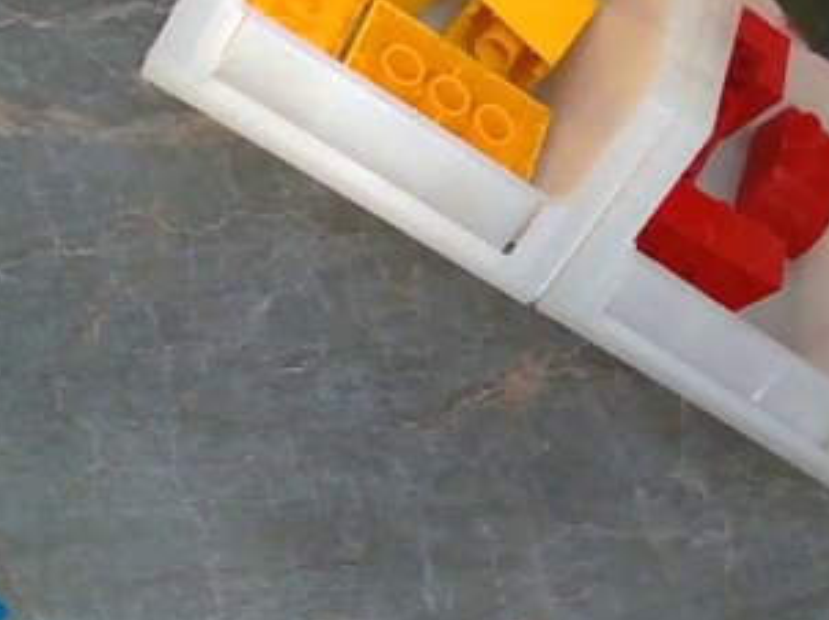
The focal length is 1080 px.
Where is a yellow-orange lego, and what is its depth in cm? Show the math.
Pixel: (399, 53)
Opposite edges: (360, 28), (540, 145)
Apparent size = √((540 − 360)² + (145 − 28)²) = 215 px
Real size ≈ 6.3 cm
Distance = focal length × real size / apparent size = 1080 × 6.3 / 215 = 31.6 cm
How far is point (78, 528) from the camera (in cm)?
24.6
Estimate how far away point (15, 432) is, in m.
0.246
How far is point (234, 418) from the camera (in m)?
0.274
